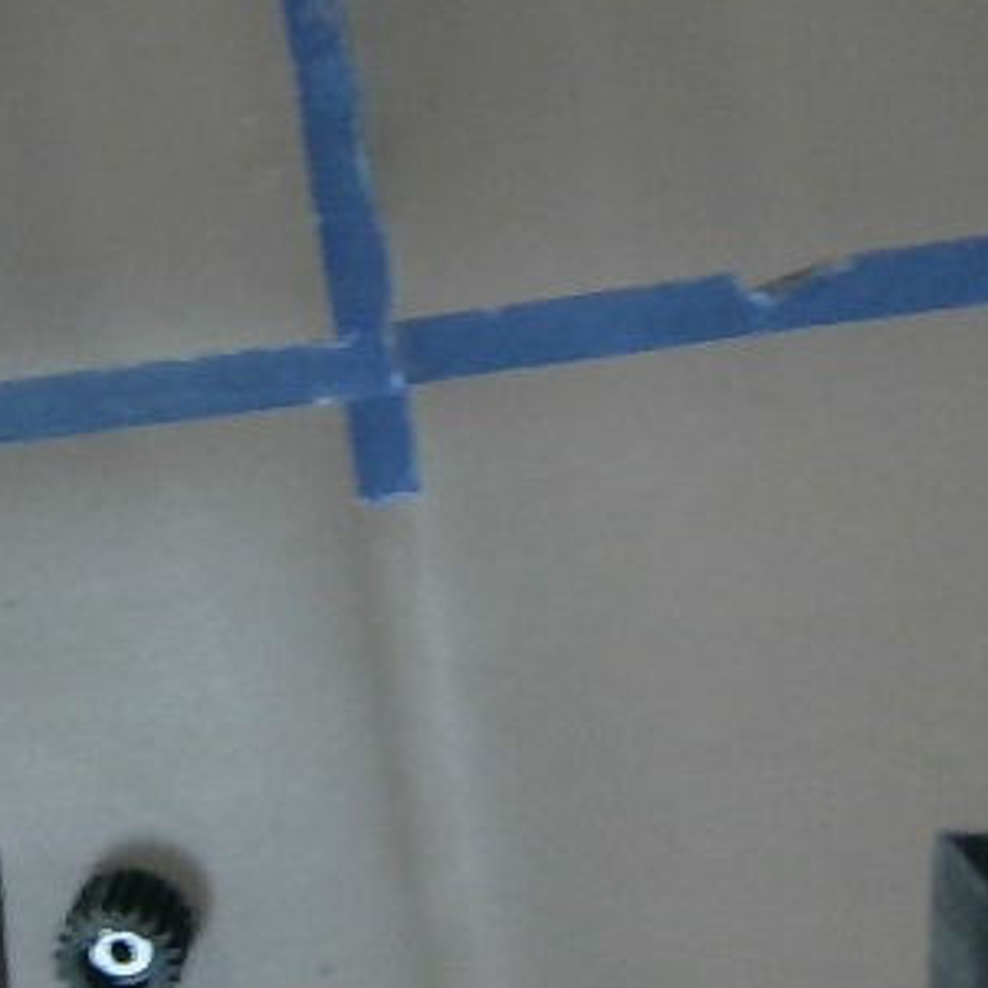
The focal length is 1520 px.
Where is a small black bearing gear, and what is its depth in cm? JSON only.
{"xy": [123, 950], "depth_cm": 25.2}
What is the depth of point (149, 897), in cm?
24.9
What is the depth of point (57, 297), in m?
0.231
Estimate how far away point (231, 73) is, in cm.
22.1
